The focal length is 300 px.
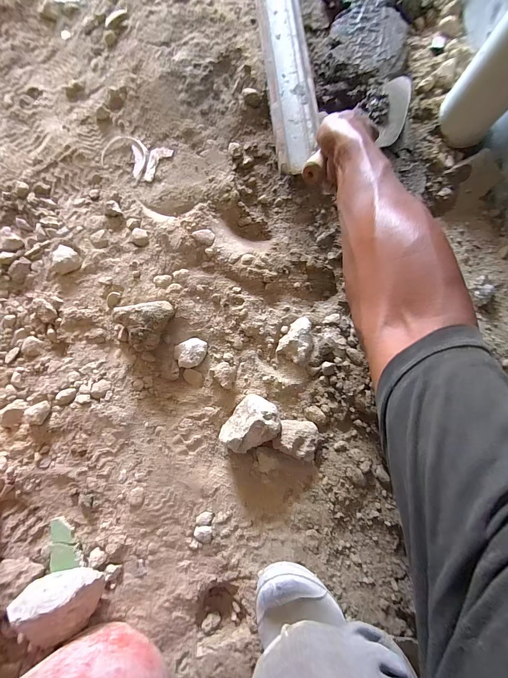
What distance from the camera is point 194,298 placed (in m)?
0.527

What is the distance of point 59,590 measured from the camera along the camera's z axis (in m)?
0.424

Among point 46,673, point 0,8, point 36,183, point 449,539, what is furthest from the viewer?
point 0,8

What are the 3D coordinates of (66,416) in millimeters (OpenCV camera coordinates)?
(-313, 129, 500)

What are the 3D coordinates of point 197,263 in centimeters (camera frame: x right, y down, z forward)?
(-10.1, -13.6, 53.8)

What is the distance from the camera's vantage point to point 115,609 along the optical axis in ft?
1.543

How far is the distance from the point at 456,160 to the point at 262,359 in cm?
50.4

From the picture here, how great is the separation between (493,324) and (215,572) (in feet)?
1.959

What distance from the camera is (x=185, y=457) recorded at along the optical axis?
19.45 inches

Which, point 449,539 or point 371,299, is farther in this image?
point 371,299

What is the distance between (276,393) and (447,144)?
541 millimetres

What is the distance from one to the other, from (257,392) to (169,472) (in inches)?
7.56

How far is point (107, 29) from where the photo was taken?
2.127 ft

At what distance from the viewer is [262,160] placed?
1.888 feet

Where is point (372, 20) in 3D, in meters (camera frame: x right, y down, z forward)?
(0.223, -0.599, 0.564)

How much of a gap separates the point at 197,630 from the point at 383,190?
65.9 cm

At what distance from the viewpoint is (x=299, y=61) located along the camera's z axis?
0.583m

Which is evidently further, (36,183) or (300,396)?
(36,183)

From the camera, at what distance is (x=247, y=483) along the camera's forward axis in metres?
0.500

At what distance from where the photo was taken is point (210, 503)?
1.577ft

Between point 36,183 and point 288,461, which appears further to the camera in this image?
point 36,183

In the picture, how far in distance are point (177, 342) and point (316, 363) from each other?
0.245 metres

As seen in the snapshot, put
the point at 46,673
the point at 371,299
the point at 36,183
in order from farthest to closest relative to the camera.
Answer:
the point at 36,183 → the point at 46,673 → the point at 371,299
